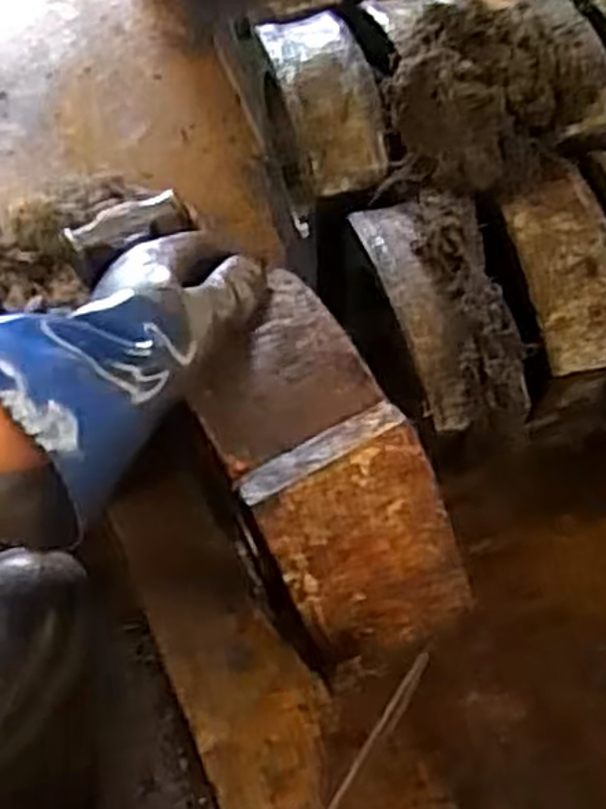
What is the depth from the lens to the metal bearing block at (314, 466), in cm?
47.7
